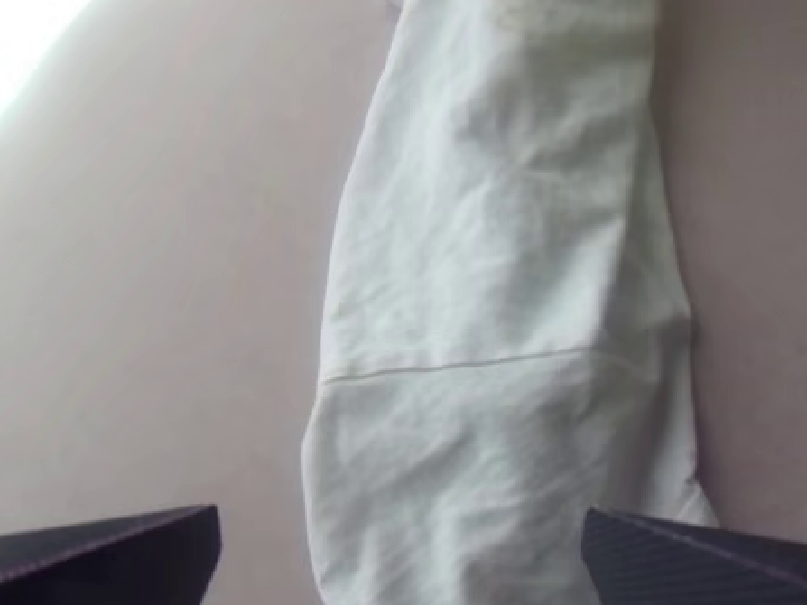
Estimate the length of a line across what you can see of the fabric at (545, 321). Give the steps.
Real size ~ 15.1 cm
Edge pixels: (321, 345), (688, 307)
Apparent size = sqrt((688 - 321)**2 + (345 - 307)**2) = 369 px
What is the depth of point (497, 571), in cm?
20.1
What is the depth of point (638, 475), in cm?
21.9
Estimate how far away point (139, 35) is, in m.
0.42
